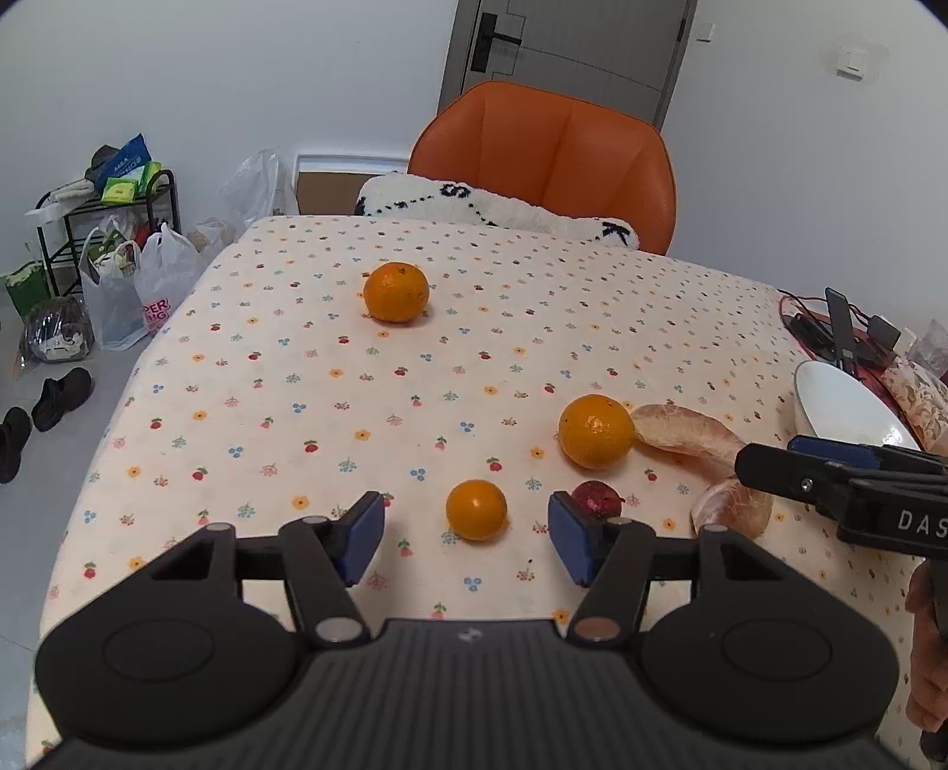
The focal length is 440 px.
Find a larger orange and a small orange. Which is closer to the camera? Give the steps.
Larger orange: pixel (597, 430), depth ~ 20.4 cm
Small orange: pixel (477, 509), depth ~ 17.2 cm
Compare the depths: 17.2 < 20.4
Closer: small orange
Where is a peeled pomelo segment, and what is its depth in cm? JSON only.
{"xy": [681, 437], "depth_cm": 22.0}
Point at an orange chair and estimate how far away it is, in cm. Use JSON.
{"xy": [550, 159], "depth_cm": 72.2}
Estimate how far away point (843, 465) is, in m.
0.122
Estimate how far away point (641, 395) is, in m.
0.277
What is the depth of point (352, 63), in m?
1.155
